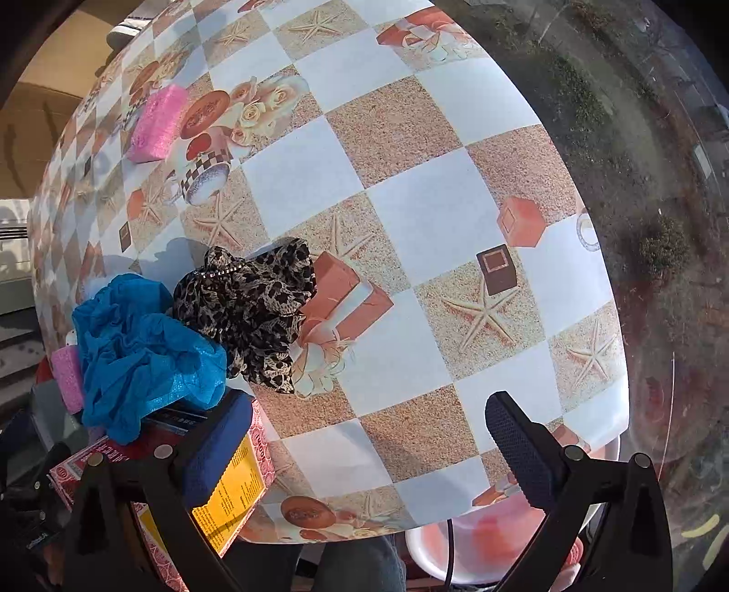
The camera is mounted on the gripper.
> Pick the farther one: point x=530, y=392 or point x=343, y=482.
Given point x=530, y=392 and point x=343, y=482, the farther one from the lens is point x=343, y=482.
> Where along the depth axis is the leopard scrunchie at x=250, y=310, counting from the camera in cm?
Seen from the camera, the leopard scrunchie at x=250, y=310 lies at a depth of 15.9 centimetres.
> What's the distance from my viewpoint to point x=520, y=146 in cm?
The estimated depth of point x=520, y=146 from the camera is 13.3 centimetres.
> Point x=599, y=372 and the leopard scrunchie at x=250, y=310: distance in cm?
A straight line from point x=599, y=372 to the leopard scrunchie at x=250, y=310 would be 23.7 centimetres long.
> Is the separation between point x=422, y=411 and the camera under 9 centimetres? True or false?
False
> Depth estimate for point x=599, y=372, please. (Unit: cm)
By my estimate, point x=599, y=372 is 14.4 centimetres from the camera.
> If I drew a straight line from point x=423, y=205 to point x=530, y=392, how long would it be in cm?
The segment joining point x=423, y=205 and point x=530, y=392 has a length of 13.3 centimetres.
